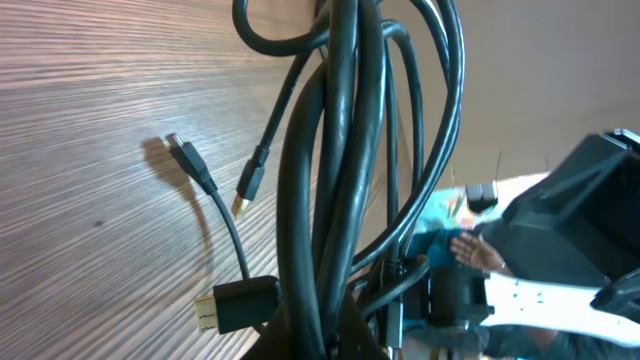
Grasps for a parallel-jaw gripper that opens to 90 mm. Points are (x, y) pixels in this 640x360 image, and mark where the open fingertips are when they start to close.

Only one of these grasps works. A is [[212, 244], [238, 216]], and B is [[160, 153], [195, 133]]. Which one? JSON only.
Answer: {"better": "A", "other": "off_balance"}

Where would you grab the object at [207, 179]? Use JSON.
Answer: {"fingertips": [[179, 202], [215, 159]]}

